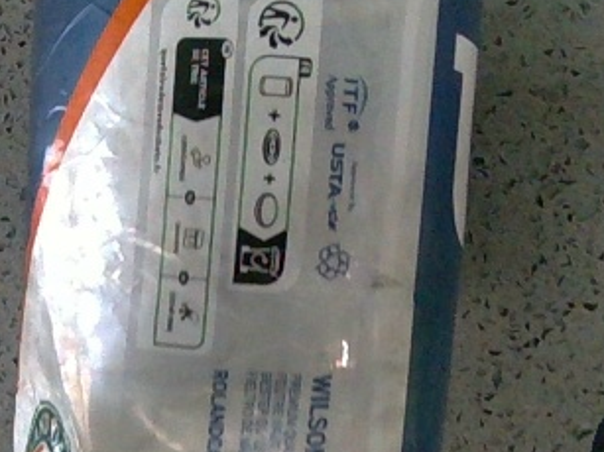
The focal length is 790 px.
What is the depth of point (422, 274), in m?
0.101
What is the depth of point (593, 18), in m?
0.155
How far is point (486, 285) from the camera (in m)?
0.160
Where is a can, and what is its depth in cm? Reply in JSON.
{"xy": [260, 0], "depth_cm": 9.5}
